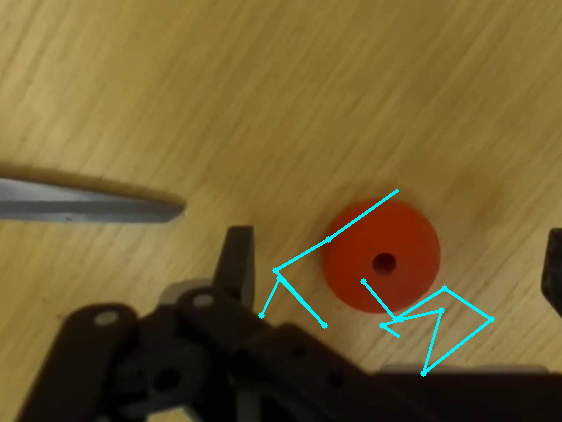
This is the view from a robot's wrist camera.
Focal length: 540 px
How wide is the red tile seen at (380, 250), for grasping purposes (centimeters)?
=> 4 cm
